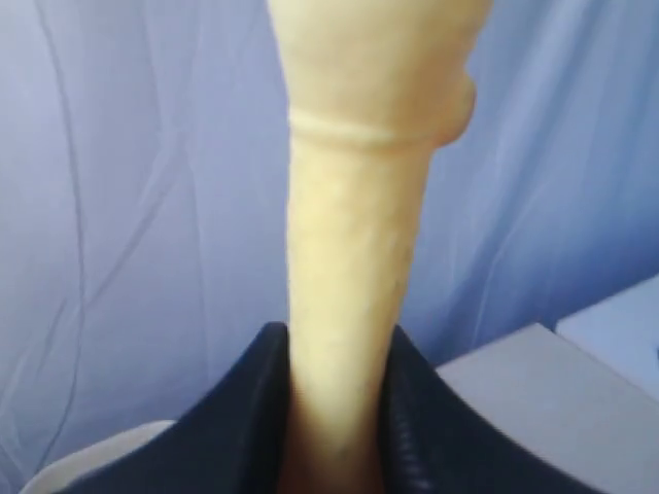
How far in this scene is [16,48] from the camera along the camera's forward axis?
44.4cm

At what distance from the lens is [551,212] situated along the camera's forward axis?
40.61 inches

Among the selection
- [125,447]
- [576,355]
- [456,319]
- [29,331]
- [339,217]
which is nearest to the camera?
[339,217]

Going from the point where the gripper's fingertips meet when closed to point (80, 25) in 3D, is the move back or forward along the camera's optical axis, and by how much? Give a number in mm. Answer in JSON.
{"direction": "forward", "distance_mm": 342}

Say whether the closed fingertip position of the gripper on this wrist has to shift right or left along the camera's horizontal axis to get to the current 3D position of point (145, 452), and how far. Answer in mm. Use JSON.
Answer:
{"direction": "left", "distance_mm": 26}

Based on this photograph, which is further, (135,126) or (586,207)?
(586,207)

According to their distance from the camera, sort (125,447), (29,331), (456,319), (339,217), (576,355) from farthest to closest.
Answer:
1. (456,319)
2. (576,355)
3. (29,331)
4. (125,447)
5. (339,217)

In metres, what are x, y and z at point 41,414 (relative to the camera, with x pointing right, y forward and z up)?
(-0.364, 0.651, -0.242)

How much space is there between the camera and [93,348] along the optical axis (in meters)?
0.642

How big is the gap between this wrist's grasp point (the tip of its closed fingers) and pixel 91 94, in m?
0.465

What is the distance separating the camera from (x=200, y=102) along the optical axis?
55.7 cm

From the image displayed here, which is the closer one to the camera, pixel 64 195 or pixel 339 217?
pixel 339 217

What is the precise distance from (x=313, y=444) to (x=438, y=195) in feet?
2.541

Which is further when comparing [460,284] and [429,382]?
[460,284]

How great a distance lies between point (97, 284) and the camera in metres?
0.599

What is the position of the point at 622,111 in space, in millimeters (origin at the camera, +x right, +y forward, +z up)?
(570, 993, 218)

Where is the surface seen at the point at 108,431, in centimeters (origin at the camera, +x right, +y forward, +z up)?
(-30.7, 71.6, -29.1)

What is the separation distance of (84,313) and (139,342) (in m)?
0.088

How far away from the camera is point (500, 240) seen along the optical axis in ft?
3.255

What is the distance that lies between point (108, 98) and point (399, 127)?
496 mm

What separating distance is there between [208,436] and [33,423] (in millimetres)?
718

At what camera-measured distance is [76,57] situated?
47.1 cm

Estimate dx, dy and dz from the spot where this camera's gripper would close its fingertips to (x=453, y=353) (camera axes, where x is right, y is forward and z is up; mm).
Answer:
(265, 961, -244)

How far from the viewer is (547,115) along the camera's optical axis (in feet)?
2.930

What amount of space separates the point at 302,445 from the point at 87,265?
551 millimetres

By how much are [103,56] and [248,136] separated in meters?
0.179

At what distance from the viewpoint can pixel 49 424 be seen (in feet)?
2.177
